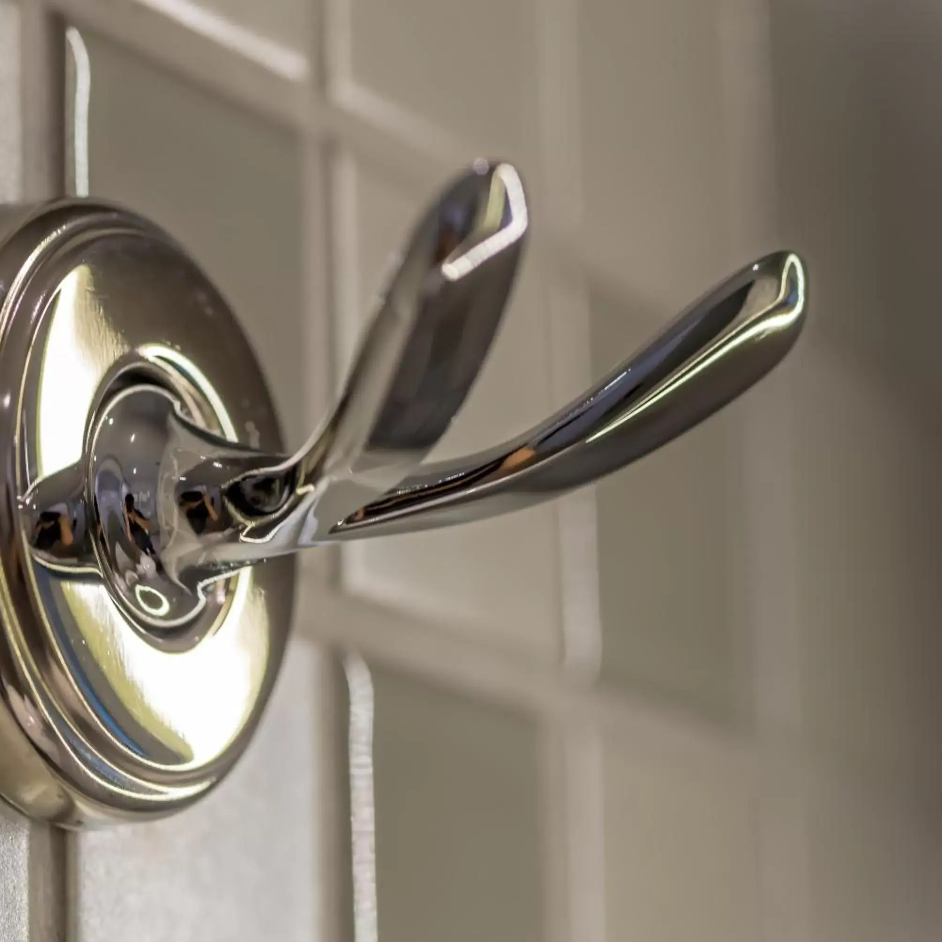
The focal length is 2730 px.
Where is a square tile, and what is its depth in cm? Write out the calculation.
Location: (496, 408)
Edges: (390, 179), (500, 642)
Apparent size = sqrt((500 - 390)**2 + (642 - 179)**2) = 476 px
True size ~ 5.4 cm
Distance = focal length * true size / apparent size = 2730 * 5.4 / 476 = 31.0 cm
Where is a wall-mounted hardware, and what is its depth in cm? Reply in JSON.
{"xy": [192, 481], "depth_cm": 23.3}
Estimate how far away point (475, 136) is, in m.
0.330
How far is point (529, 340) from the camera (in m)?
0.335
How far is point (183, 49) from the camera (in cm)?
27.0
